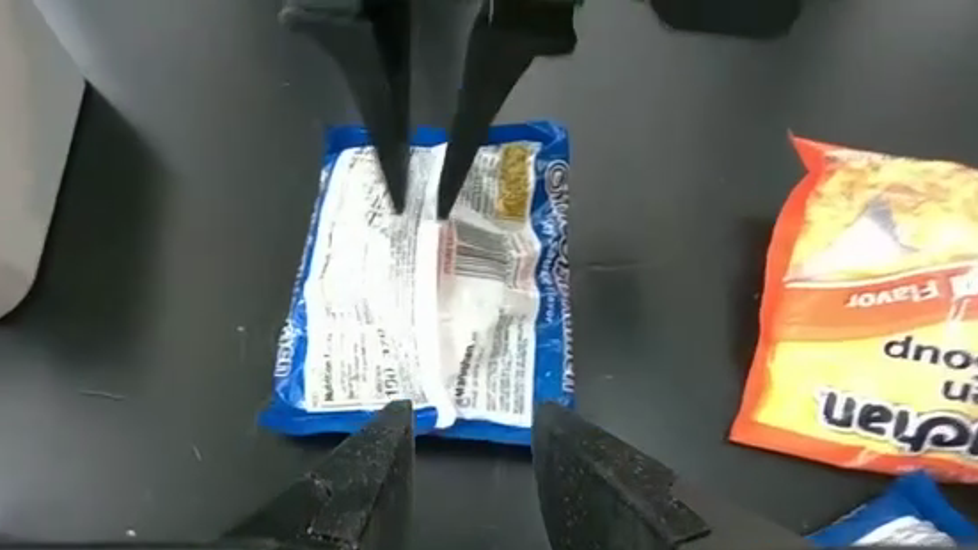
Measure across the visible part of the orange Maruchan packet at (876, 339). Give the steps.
Physical span: about 10.8 cm
Edge pixels: (856, 467), (905, 158)
Span in pixels = sqrt((905 - 856)^2 + (467 - 158)^2) = 313 px
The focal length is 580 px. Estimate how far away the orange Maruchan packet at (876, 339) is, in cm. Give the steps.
Distance = focal length * physical span / span in pixels = 580 * 10.8 / 313 = 20.0 cm
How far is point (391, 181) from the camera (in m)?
0.201
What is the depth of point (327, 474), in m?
0.074
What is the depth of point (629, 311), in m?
0.235
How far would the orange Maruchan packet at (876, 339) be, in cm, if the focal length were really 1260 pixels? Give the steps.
Distance = focal length * physical span / span in pixels = 1260 * 10.8 / 313 = 43.5 cm
